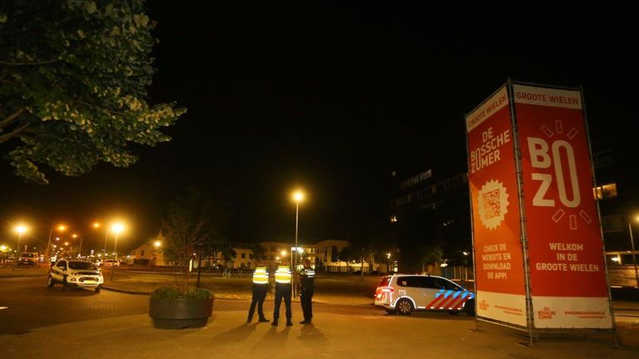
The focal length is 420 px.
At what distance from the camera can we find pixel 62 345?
26.8 feet

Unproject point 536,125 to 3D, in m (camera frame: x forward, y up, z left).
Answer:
(9.65, 1.25, -4.95)

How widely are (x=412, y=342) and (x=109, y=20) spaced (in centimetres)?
830

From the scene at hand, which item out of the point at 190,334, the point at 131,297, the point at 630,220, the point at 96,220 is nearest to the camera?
the point at 190,334

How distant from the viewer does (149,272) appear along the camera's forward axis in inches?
1929

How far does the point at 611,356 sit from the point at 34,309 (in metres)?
16.3

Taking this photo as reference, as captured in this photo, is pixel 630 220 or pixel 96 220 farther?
pixel 96 220

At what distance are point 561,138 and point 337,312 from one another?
10392mm

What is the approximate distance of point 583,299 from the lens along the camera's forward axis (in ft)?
29.6

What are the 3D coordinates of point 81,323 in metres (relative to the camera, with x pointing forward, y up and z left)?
(10.84, -3.71, 6.12)

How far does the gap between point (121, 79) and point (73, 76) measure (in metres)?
0.80

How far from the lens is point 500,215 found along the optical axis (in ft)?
32.5

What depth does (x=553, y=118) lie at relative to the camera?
976 centimetres

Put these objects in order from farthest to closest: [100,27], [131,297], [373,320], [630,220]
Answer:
1. [630,220]
2. [131,297]
3. [373,320]
4. [100,27]

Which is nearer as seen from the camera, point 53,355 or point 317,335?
point 53,355

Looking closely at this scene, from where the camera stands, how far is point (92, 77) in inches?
286

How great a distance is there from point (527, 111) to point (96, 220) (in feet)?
148

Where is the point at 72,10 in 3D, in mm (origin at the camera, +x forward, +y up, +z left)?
(6227, 2497, 3639)

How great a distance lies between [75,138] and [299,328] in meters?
6.71

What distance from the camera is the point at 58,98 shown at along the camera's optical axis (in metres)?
6.87

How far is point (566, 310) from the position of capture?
897cm

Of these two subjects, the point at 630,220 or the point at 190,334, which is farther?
the point at 630,220

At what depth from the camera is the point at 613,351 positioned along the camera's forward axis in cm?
836
